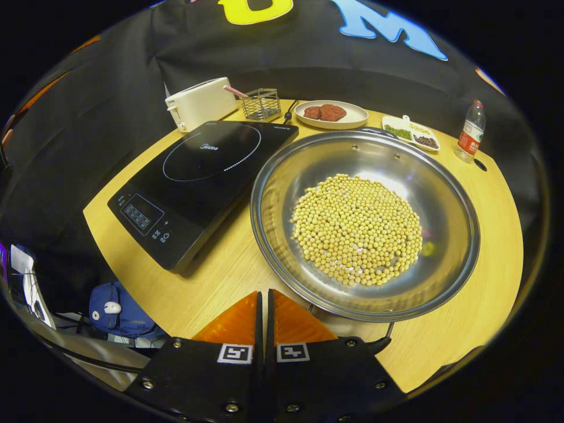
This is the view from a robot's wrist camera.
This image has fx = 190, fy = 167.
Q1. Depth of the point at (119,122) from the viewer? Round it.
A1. 23 in.

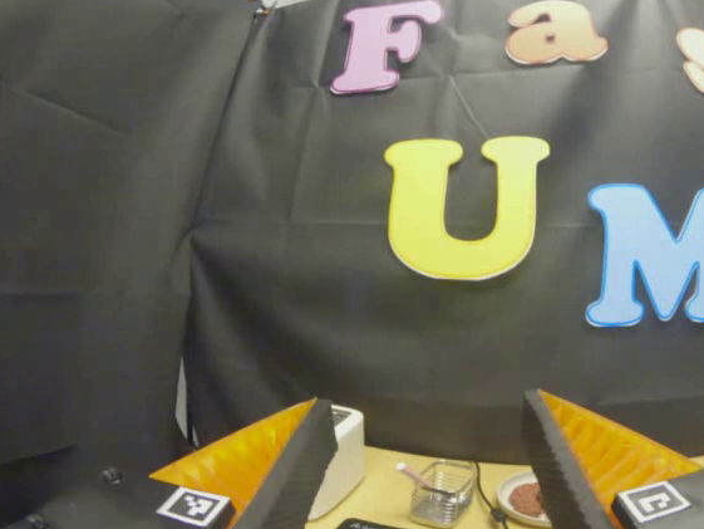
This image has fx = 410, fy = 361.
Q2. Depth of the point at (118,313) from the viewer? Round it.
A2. 31 in.

